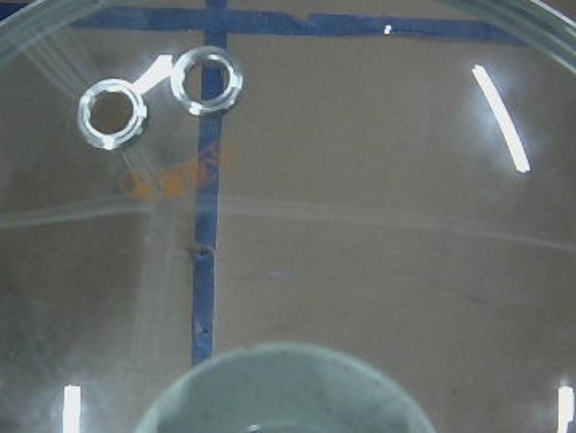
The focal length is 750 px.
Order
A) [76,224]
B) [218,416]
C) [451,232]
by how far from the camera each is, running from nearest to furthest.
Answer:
[218,416], [76,224], [451,232]

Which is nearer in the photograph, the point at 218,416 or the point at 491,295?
the point at 218,416

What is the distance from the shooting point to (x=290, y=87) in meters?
0.342

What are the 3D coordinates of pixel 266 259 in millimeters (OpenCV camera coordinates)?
(-10, 21, 357)

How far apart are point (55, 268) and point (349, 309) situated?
141 millimetres

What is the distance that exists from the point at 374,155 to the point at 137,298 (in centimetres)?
13.0

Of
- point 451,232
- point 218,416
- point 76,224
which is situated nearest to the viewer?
point 218,416

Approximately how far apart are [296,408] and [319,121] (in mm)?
217

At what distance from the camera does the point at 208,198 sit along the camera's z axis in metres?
0.350

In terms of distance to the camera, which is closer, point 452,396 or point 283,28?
point 283,28

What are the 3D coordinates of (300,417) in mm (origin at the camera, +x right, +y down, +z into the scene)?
(2, 38, 143)

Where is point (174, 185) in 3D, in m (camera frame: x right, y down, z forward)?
(-0.053, -0.014, 0.347)

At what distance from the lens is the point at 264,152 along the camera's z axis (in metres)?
0.347

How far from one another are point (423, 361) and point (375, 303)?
1.49 inches

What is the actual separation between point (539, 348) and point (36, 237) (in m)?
0.244

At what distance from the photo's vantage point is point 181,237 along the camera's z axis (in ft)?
1.156

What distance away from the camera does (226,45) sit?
33.7cm

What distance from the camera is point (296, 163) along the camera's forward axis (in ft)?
1.144

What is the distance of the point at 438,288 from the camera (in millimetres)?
363

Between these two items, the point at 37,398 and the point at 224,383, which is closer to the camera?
the point at 224,383

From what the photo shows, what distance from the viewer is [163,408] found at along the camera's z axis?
0.500 feet

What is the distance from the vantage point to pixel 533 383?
14.73 inches

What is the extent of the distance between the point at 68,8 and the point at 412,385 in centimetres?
26.3
